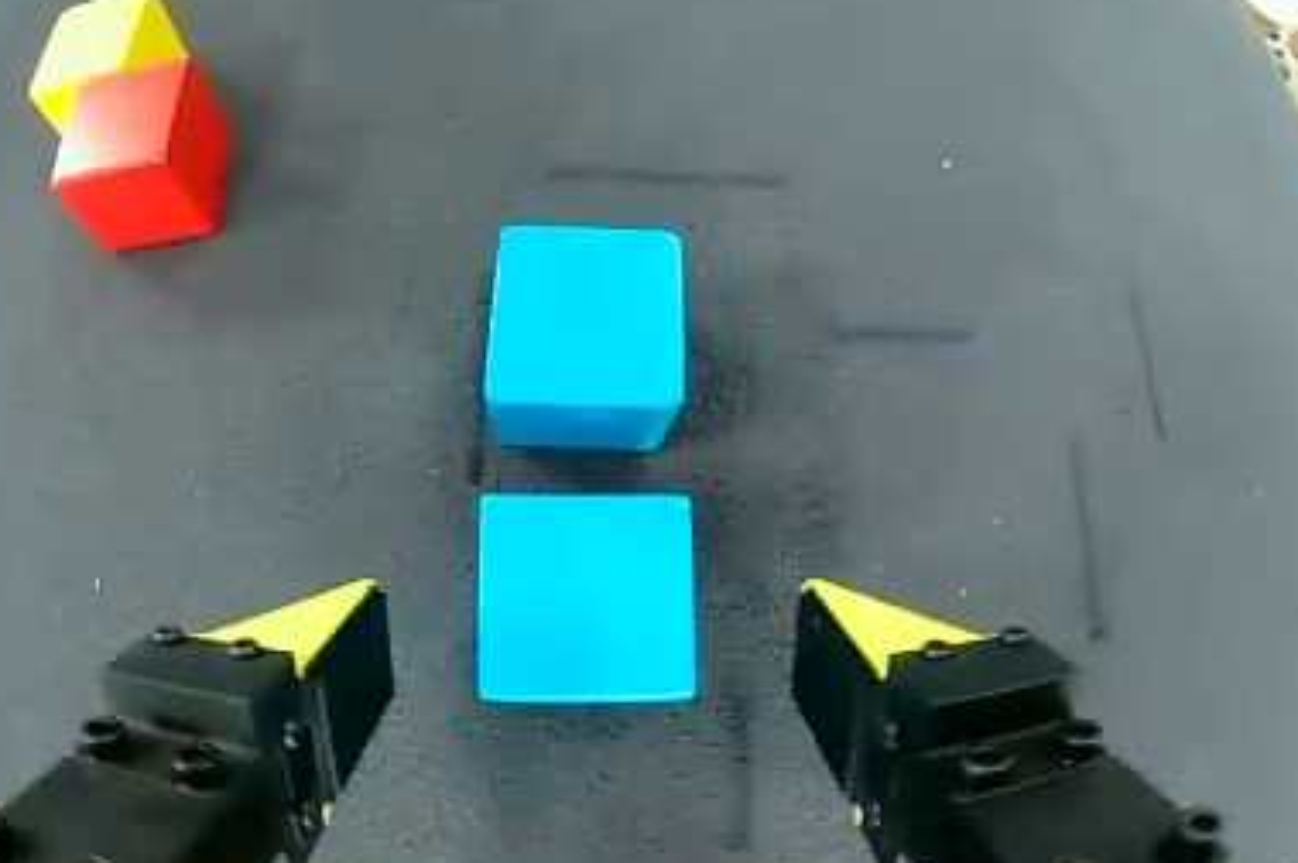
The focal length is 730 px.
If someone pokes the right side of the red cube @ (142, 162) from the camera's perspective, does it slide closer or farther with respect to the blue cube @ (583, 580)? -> farther
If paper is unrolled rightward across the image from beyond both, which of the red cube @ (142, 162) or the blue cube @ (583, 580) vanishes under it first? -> the red cube
